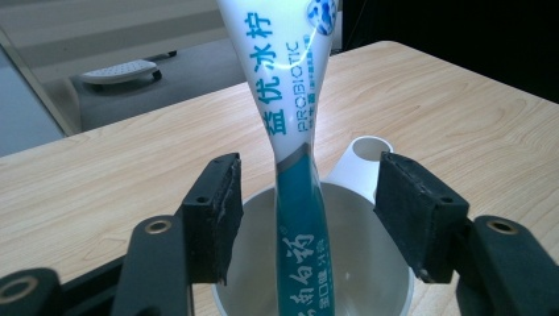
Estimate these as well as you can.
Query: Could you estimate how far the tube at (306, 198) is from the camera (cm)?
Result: Roughly 9.7 cm.
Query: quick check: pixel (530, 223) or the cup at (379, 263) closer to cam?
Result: Going with the cup at (379, 263).
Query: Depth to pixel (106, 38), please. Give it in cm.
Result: Somewhere near 111.8 cm.
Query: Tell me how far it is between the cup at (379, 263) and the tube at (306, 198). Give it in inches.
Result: Just about 2.4 in.
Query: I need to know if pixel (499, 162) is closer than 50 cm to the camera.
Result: yep
